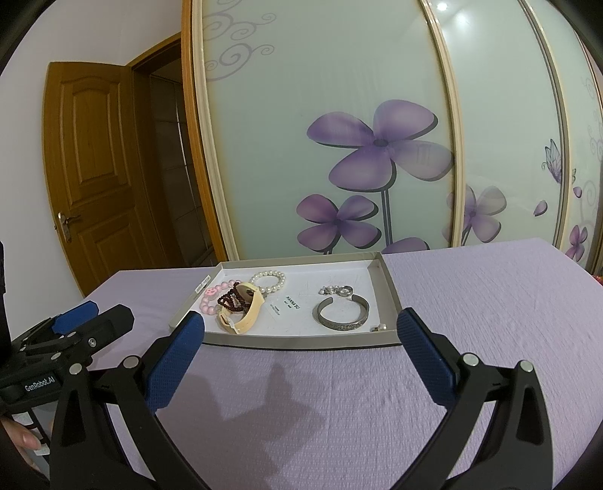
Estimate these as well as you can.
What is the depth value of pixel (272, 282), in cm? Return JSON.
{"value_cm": 39.1}

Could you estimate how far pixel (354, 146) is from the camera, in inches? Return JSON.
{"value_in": 25.7}

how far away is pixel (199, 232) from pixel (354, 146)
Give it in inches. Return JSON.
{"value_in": 86.0}

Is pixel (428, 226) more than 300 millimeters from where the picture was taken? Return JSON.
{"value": true}

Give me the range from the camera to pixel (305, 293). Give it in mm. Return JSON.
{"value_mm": 349}

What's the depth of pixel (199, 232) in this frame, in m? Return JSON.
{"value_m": 2.409}

